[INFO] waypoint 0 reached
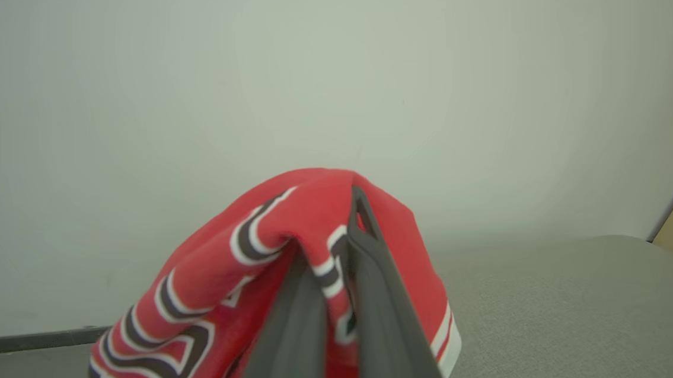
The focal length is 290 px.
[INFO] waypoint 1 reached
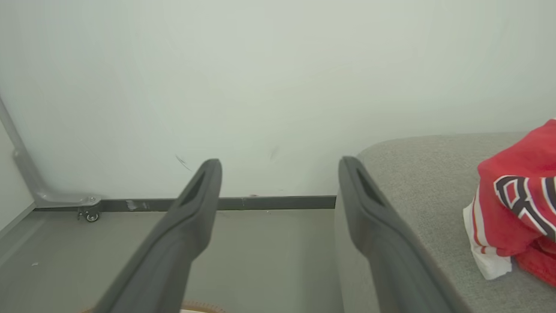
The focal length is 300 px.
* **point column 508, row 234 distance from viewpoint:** 22 centimetres
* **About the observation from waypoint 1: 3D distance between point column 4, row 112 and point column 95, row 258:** 48 centimetres
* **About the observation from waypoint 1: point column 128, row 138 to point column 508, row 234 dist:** 85 centimetres
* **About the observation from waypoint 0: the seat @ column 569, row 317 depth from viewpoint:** 41 centimetres
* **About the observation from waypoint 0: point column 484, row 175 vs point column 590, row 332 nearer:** Point column 590, row 332
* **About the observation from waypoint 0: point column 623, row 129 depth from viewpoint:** 66 centimetres
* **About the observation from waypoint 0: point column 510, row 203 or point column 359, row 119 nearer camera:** Point column 359, row 119
